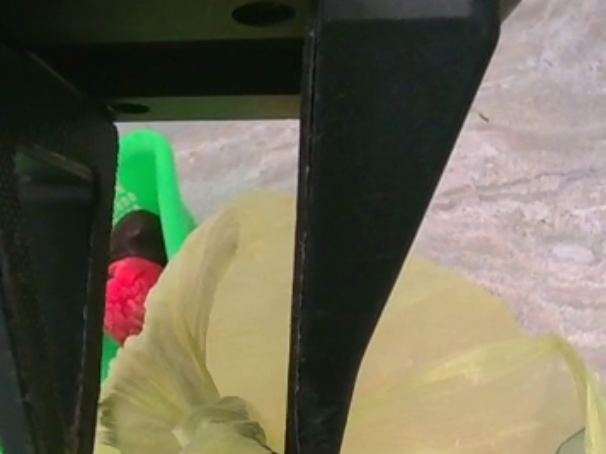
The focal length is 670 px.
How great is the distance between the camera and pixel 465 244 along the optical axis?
16.76 inches

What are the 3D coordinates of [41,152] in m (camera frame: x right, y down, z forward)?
(-0.038, -0.011, 0.095)

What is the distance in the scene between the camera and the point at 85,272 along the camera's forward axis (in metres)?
0.115

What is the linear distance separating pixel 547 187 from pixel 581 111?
2.45 inches

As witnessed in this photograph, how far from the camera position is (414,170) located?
7.8cm

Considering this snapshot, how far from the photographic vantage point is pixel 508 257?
0.404m

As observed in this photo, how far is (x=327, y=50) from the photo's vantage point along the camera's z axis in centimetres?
7.5

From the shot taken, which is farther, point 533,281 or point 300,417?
point 533,281

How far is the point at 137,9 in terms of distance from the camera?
0.264ft

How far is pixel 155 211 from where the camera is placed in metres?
0.572

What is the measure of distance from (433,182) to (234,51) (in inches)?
2.10

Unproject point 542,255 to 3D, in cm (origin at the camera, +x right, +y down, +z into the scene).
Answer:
(13.5, 1.7, 39.2)

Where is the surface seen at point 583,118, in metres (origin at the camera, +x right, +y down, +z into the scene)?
(0.175, -0.068, 0.441)

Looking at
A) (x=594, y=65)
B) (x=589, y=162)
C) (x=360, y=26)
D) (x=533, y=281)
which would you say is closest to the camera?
(x=360, y=26)

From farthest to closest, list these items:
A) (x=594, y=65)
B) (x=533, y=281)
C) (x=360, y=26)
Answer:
(x=594, y=65) > (x=533, y=281) > (x=360, y=26)

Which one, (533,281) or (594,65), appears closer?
(533,281)

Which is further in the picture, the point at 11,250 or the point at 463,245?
the point at 463,245

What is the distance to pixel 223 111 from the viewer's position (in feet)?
0.420

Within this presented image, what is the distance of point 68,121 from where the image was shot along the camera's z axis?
0.354 feet

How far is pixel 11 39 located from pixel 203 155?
0.583 meters

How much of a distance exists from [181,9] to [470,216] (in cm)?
37.8

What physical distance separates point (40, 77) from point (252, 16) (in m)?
0.035
